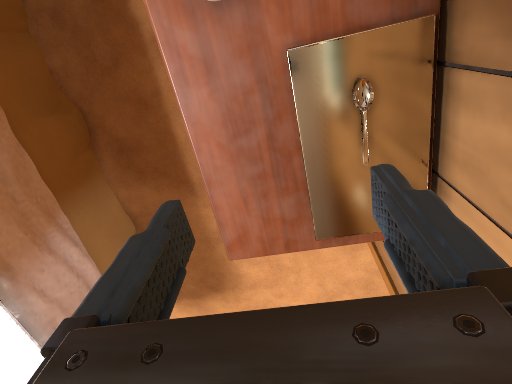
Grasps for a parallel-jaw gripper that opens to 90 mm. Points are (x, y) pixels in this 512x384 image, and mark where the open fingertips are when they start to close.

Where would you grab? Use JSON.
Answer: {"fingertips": [[354, 118], [373, 117]]}

